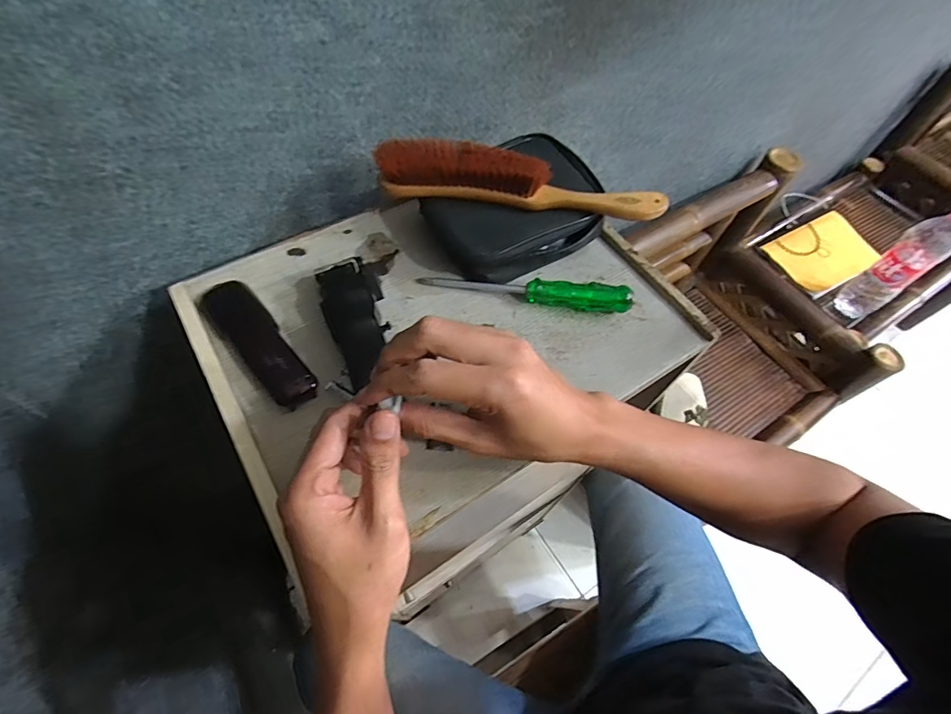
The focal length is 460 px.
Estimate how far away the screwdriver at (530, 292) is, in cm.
42.1
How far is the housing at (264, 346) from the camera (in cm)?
38.2
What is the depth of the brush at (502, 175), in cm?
41.7
